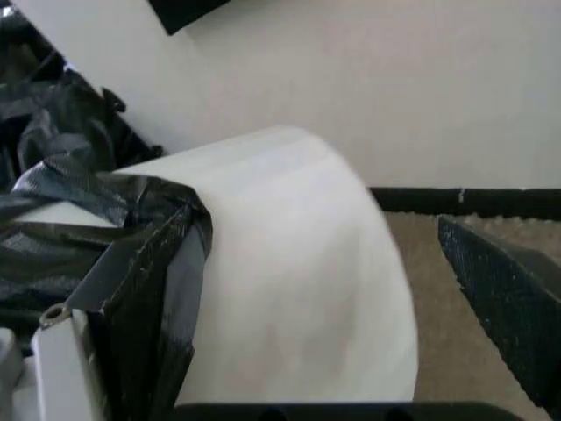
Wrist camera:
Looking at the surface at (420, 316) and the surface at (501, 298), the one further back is the surface at (420, 316).
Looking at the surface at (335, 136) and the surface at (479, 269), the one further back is the surface at (335, 136).
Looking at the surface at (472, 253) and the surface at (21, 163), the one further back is the surface at (21, 163).
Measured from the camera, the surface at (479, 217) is 476 mm away.
